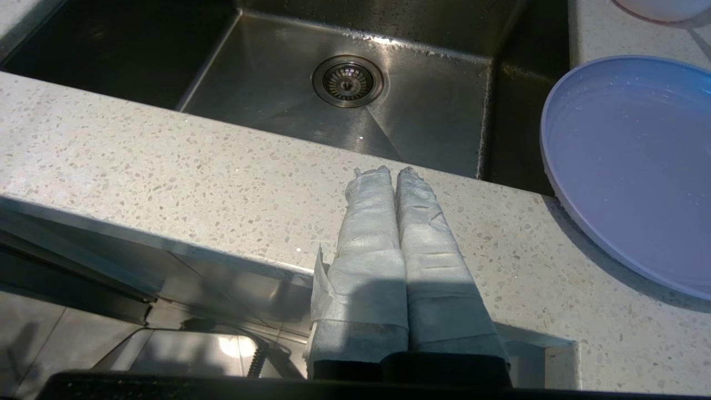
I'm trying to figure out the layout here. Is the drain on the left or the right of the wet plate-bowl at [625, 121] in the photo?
Left
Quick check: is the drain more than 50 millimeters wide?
Yes
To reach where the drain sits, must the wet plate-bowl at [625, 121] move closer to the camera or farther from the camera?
Farther
